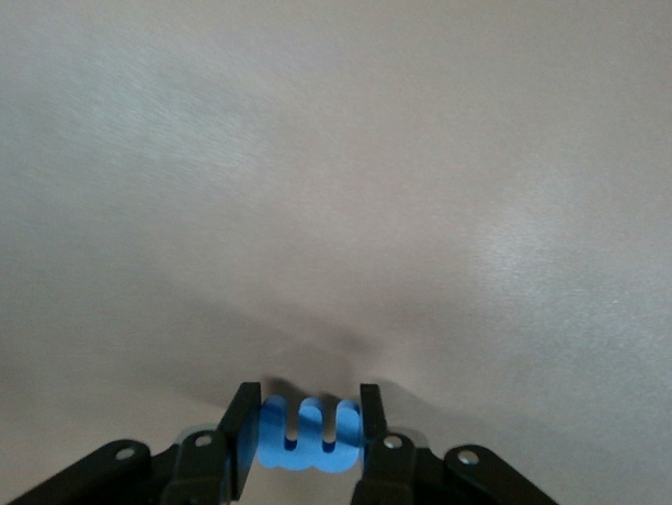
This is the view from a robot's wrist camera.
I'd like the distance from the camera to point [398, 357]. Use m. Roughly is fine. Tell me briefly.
Estimated at 0.17 meters.
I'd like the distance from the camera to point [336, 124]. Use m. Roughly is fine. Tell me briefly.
0.16 meters.
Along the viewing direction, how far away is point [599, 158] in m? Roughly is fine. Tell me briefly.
Looks like 0.16 meters.
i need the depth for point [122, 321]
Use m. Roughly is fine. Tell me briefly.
Looks like 0.17 meters.
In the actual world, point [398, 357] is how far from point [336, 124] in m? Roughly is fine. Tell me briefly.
About 0.09 meters.
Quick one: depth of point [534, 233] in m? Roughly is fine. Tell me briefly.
Roughly 0.16 meters.
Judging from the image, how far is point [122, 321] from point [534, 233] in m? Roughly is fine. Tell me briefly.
roughly 0.17 meters
